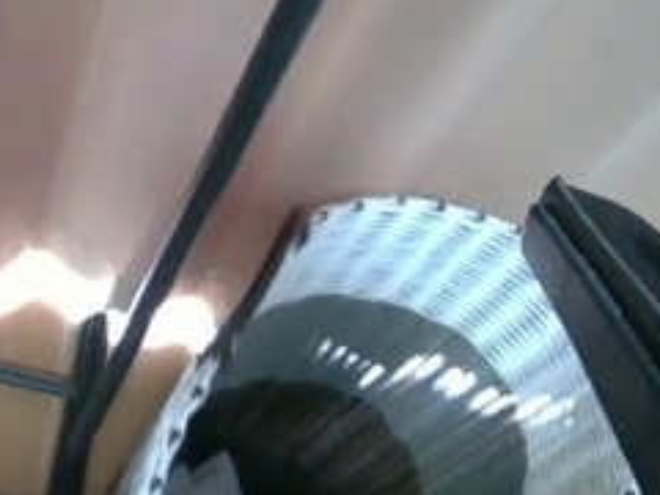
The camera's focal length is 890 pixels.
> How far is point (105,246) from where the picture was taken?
Its depth is about 1.024 meters.
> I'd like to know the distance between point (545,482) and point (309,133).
They're about 0.381 meters apart.
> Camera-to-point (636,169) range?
The camera is 0.927 meters from point (636,169).
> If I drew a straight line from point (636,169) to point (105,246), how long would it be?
I get 0.563 meters.
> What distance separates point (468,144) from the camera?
Looks like 0.888 meters.
